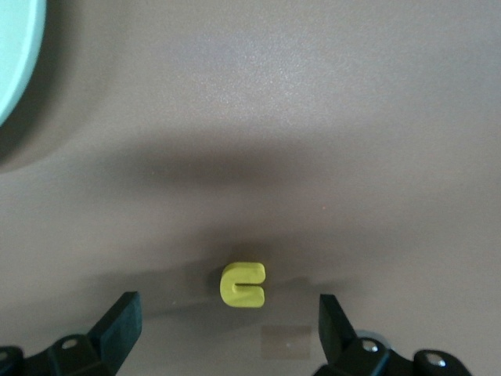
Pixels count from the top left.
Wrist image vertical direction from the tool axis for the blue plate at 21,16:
up
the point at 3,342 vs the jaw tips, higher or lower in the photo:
lower
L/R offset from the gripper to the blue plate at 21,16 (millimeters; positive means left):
89
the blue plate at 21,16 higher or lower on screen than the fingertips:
higher
